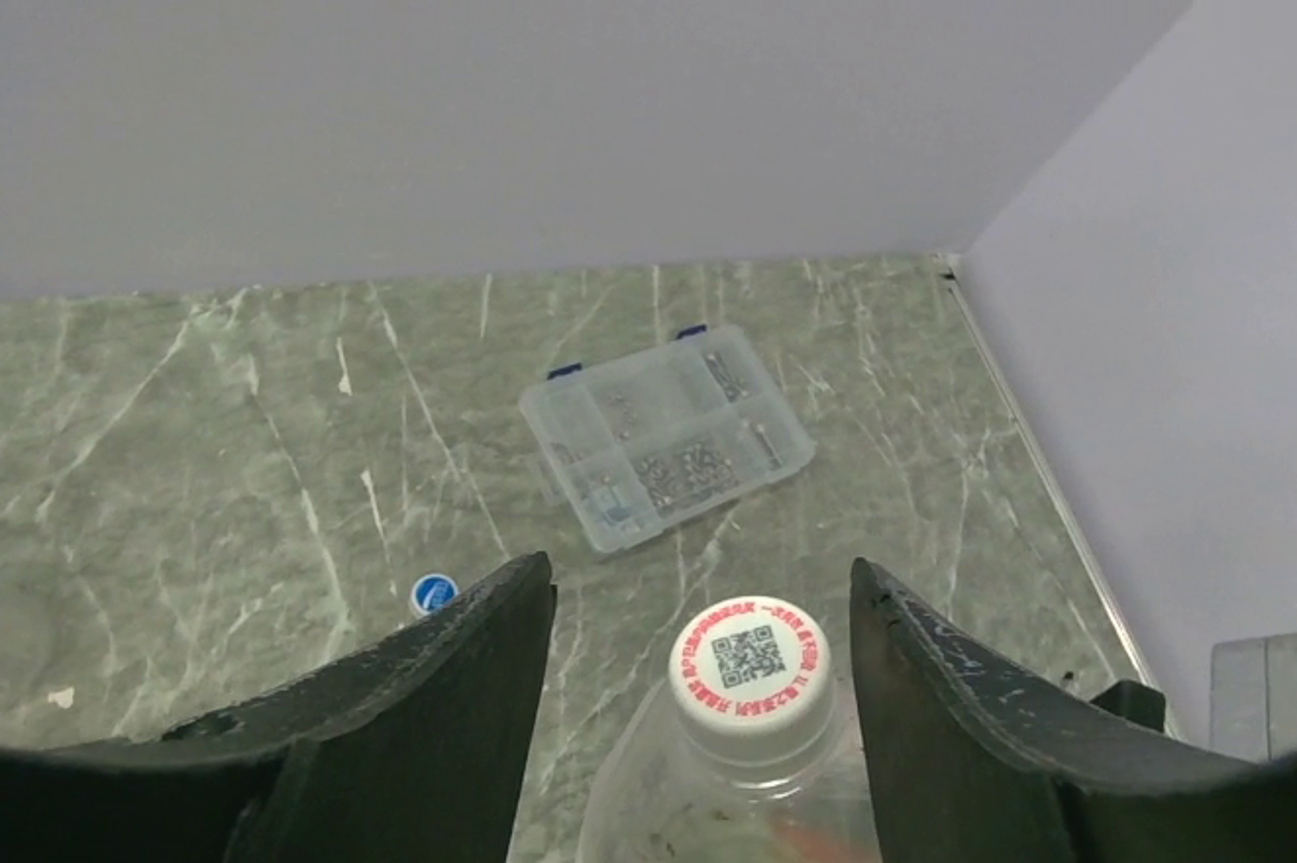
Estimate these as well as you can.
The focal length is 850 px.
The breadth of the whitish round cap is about 28 mm.
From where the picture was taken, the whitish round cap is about 148 mm away.
